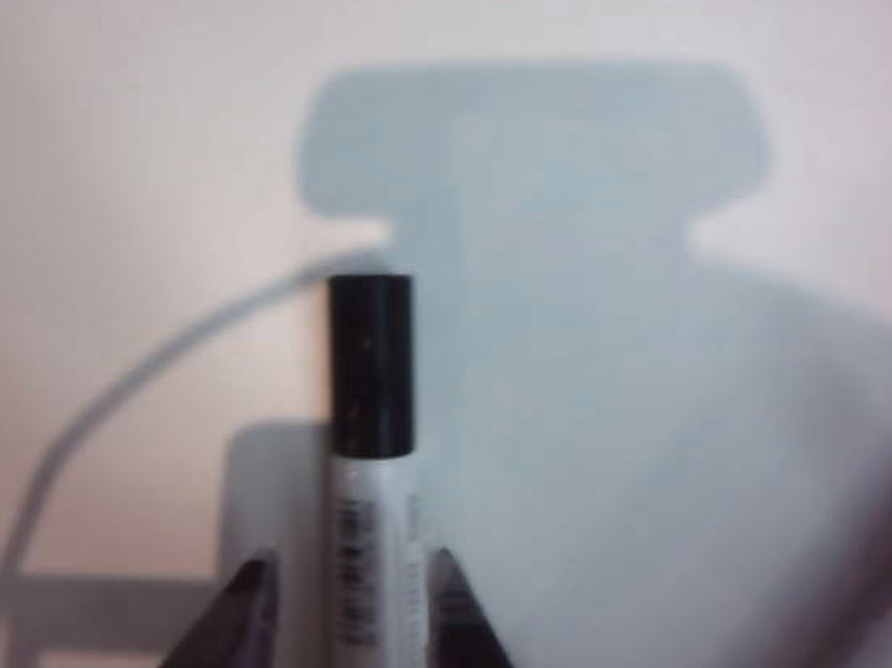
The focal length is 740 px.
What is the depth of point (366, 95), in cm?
13.5
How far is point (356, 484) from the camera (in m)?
0.12
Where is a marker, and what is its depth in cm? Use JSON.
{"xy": [369, 426], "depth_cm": 12.4}
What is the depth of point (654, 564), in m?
0.13
